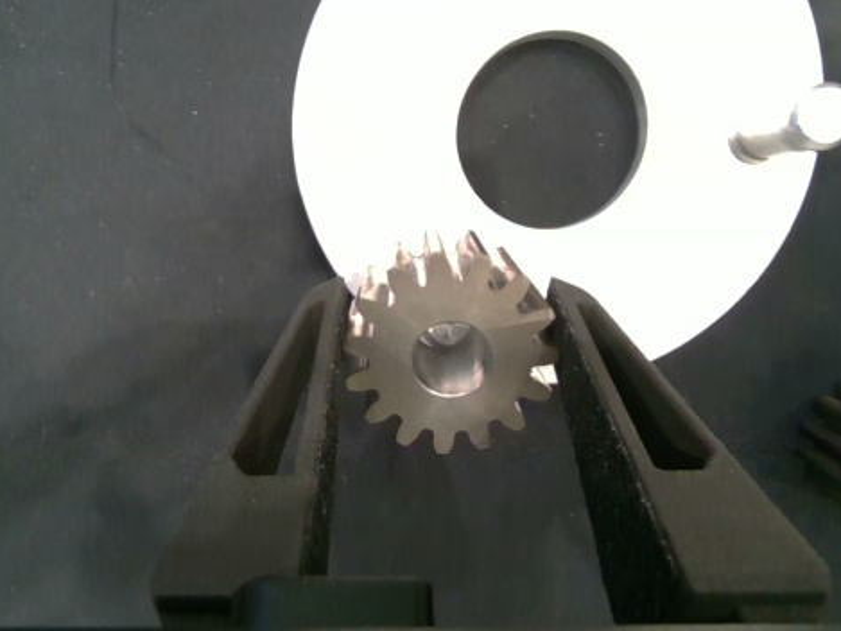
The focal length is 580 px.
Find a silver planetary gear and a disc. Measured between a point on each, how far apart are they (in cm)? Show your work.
Silver planetary gear: at (449, 359), depth ≈ 11.9 cm
Disc: at (384, 108), depth ≈ 15.5 cm
Difference across the image ≈ 6.6 cm
Depth difference = 15.5 - 11.9 = 3.6 cm
Total distance = sqrt(difference across the image^2 + depth difference^2) = sqrt(6.6^2 + 3.6^2) = 7.5 cm
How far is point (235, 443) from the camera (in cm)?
8.0
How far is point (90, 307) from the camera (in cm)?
17.8
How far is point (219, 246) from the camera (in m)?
0.172
